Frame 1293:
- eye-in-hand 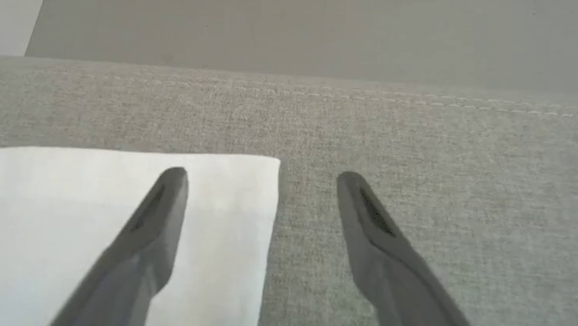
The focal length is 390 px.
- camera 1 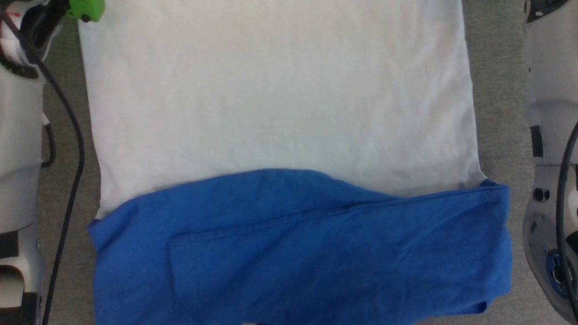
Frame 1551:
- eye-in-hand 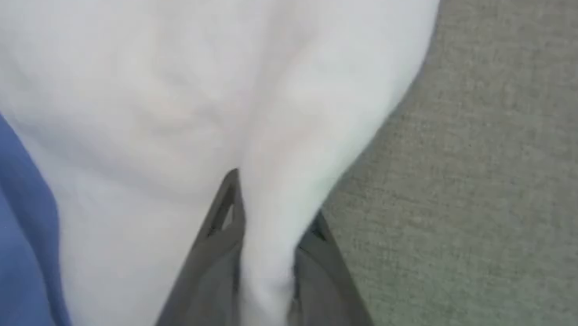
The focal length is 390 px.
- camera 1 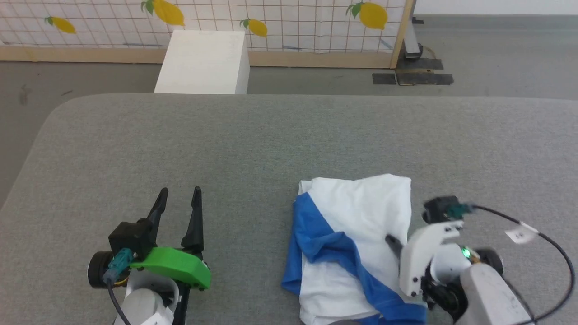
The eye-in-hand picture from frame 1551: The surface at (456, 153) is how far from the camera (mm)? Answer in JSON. {"estimate_mm": 104}
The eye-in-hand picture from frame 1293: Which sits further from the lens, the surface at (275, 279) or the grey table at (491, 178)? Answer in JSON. {"estimate": "grey table at (491, 178)"}
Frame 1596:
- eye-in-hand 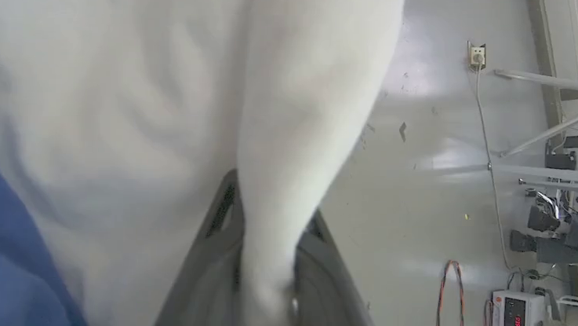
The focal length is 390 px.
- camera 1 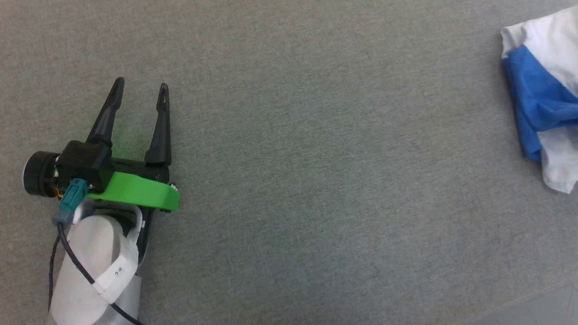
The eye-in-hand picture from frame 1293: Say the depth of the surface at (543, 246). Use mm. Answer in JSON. {"estimate_mm": 129}
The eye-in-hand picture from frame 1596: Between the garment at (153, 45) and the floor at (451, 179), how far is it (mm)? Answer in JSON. {"estimate_mm": 1681}
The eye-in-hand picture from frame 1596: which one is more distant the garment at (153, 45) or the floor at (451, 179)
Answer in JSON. {"estimate": "floor"}
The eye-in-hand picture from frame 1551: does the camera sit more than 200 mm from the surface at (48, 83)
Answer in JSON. {"estimate": false}
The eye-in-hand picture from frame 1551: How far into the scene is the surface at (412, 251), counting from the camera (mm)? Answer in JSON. {"estimate_mm": 103}
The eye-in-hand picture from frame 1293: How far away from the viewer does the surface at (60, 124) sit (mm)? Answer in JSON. {"estimate_mm": 141}
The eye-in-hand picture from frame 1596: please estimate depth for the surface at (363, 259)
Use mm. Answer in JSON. {"estimate_mm": 1168}
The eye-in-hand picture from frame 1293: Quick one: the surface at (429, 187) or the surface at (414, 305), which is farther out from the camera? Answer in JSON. {"estimate": "surface at (429, 187)"}
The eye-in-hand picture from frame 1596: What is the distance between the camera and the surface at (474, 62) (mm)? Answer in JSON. {"estimate_mm": 1856}
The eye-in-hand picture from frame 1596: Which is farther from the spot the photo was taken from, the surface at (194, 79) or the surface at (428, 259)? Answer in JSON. {"estimate": "surface at (428, 259)"}
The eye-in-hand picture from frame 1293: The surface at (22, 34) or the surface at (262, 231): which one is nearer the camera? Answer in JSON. {"estimate": "surface at (262, 231)"}
